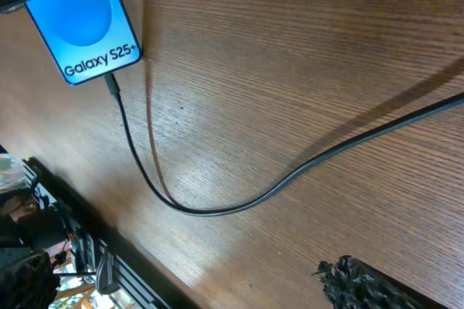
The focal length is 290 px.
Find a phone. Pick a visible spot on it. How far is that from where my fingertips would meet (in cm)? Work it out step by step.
Where the fingertips would meet: pixel (195, 268), depth ≈ 9.5 cm
Phone: pixel (83, 26), depth ≈ 25.2 cm
Forward = object depth - fingertip depth = 25.2 - 9.5 = 15.7 cm
Right of the fingertips ≈ -9.7 cm
Down from the fingertips ≈ -15.2 cm
Total distance = √(forward² + right² + down²) = √(15.7² + (-9.7)² + (-15.2)²) = 23.9 cm
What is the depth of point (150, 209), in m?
0.343
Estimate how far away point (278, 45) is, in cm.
18.6
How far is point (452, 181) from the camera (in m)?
0.144
